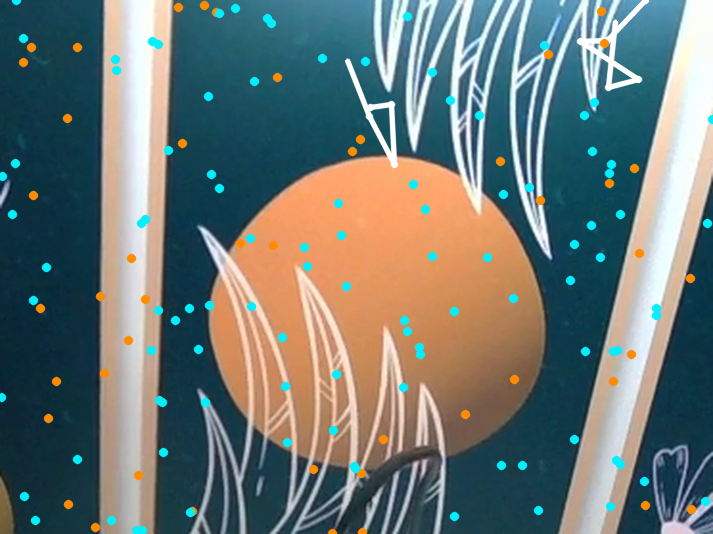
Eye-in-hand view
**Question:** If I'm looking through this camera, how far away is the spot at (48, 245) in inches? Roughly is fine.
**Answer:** From the lens, the spot at (48, 245) is about 20 in away.

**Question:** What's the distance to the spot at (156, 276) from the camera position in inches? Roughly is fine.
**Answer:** From where the picture was taken, the spot at (156, 276) is about 20 in away.

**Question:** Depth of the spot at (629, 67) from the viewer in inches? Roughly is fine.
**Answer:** From where the picture was taken, the spot at (629, 67) is about 19 in away.

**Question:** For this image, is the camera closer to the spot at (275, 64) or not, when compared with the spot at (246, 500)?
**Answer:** Yes

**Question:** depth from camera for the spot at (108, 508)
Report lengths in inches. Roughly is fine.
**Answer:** From the viewpoint of this photo, the spot at (108, 508) is 22 in away.

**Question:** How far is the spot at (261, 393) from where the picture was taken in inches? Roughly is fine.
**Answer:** The spot at (261, 393) appears at a camera distance of 21 in.

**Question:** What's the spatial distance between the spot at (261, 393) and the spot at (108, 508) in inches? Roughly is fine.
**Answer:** Taking depth into account, the spot at (261, 393) and the spot at (108, 508) are 6 in apart.

